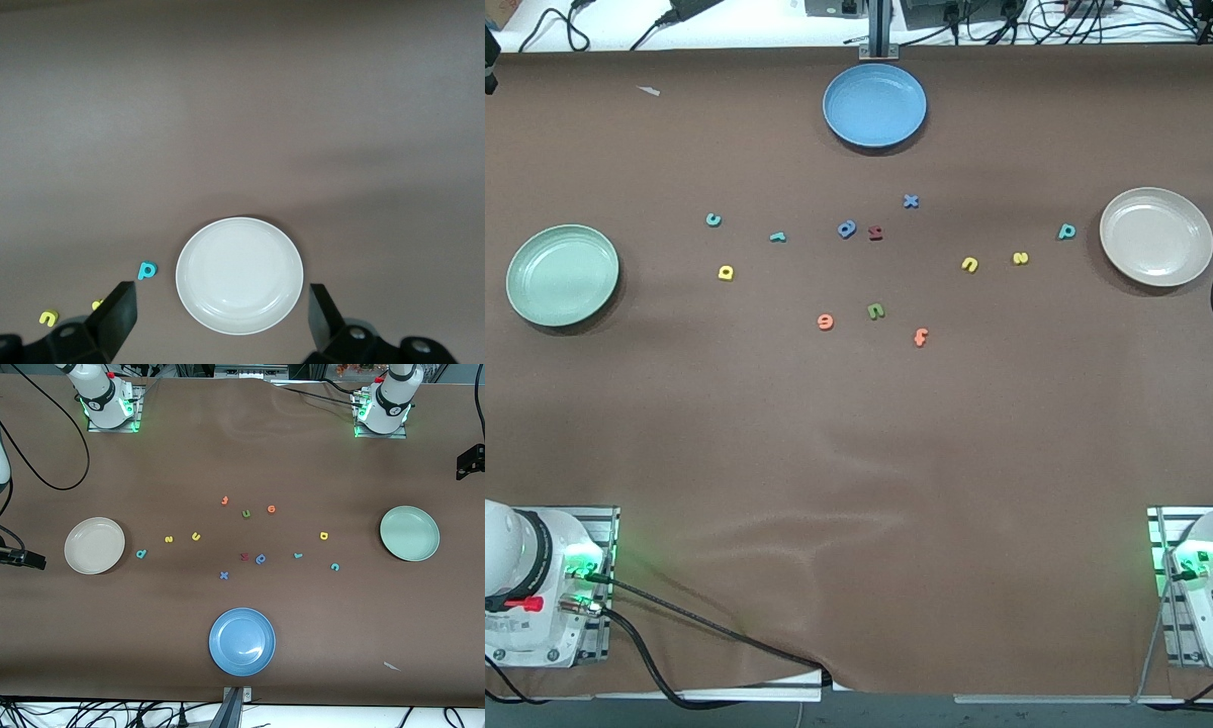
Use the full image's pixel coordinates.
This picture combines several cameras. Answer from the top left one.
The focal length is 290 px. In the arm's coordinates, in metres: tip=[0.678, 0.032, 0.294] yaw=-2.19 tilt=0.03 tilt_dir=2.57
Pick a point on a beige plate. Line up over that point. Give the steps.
Beige plate: at (240, 275)
Where the gripper would land: (235, 194)
Error right in the image ≈ 0.007 m
Error up in the image ≈ -0.132 m
Image right, in the arm's axes = (cos(yaw), sin(yaw)) = (cos(-2.19), sin(-2.19)) = (-0.580, -0.814)
Image up, in the arm's axes = (-sin(yaw), cos(yaw)) = (0.814, -0.580)
Move = error right × image right + error up × image up = 0.007 × (-0.580, -0.814) + (-0.132) × (0.814, -0.580) = (-0.112, 0.071) m
New position = tip + move = (0.678, 0.032) + (-0.112, 0.071) = (0.566, 0.103) m
Distance to move = √((-0.112)² + 0.071²) = 0.133 m
Already lined up (within 0.02 m)? 0.133 ≥ 0.02, so no
